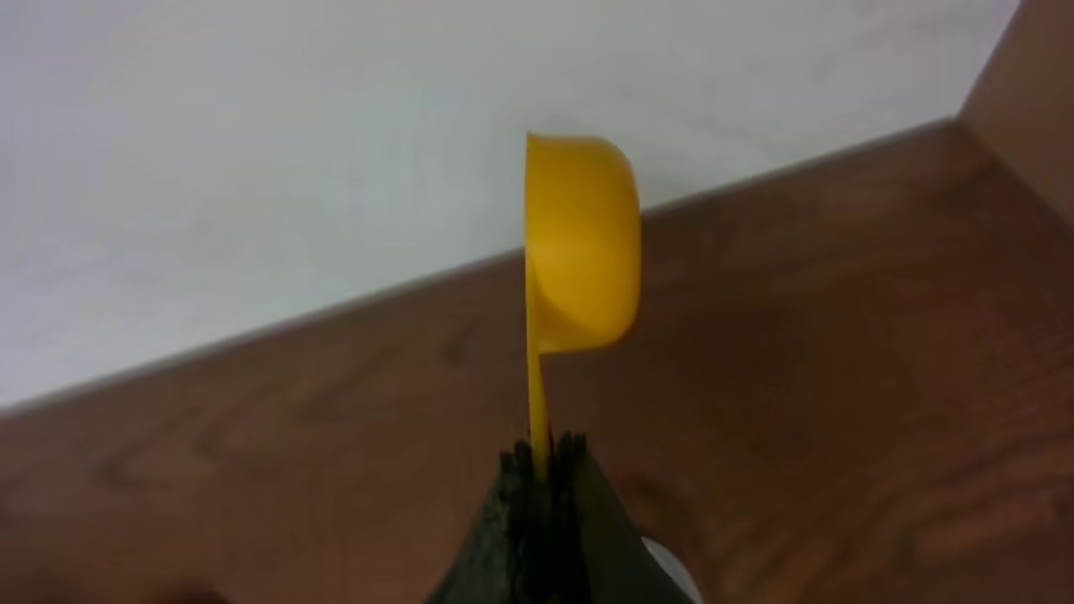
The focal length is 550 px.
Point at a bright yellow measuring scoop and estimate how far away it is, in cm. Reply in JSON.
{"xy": [583, 227], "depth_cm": 10.9}
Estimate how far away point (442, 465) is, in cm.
44.9
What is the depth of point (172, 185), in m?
0.40
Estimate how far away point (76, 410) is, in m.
0.54
